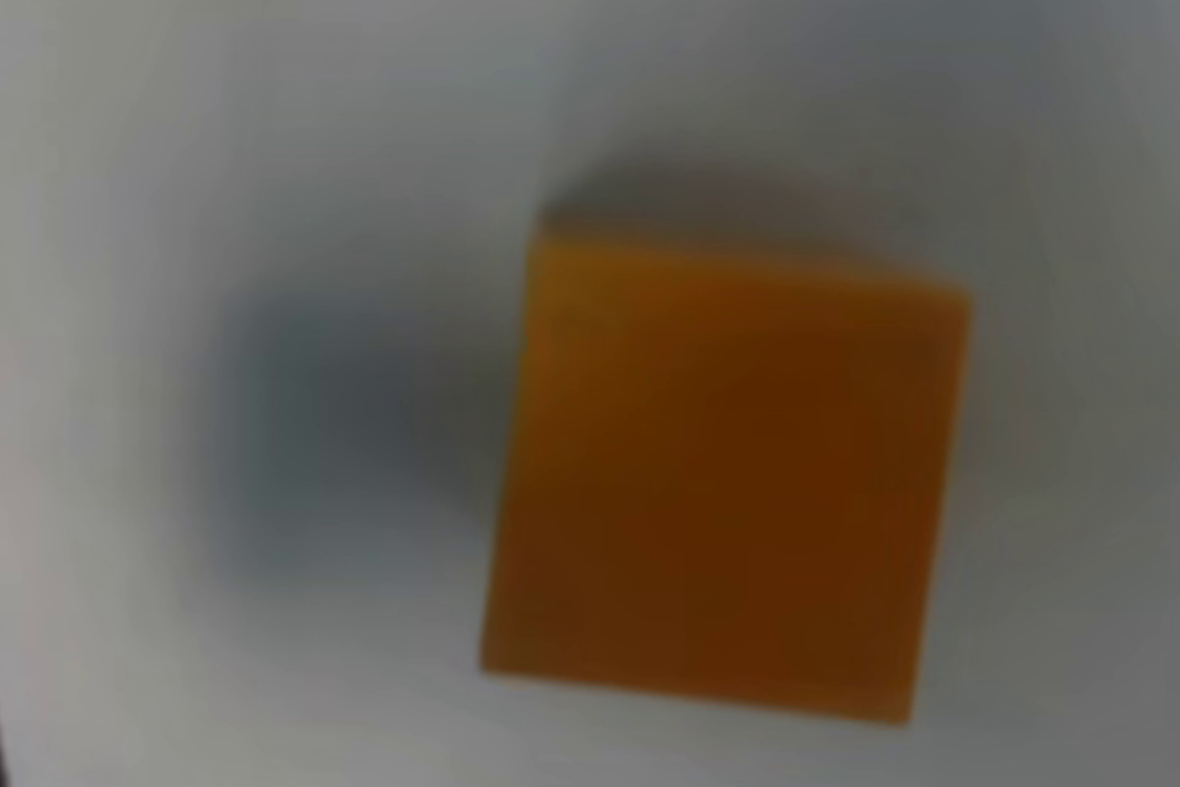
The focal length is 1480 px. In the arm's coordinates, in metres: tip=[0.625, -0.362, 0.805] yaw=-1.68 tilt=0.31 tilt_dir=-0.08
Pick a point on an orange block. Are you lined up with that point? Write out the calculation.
Orange block: pixel (722, 467)
Going straight down, the gripper lands at: (584, 618)
Error right in the picture ≈ 0.012 m
Error up in the picture ≈ 0.014 m
Picture right, in the arm's axes = (cos(yaw), sin(yaw)) = (cos(-1.68), sin(-1.68)) = (-0.109, -0.994)
Picture up, in the arm's axes = (-sin(yaw), cos(yaw)) = (0.994, -0.109)
Move = error right × picture right + error up × picture up = 0.012 × (-0.109, -0.994) + 0.014 × (0.994, -0.109) = (0.013, -0.013) m
Goal = tip + move = (0.625, -0.362) + (0.013, -0.013) = (0.638, -0.375) m
Length of the move = √(0.013² + (-0.013)²) = 0.018 m
Lined up (within 0.02 m)? 0.018 < 0.02, so yes
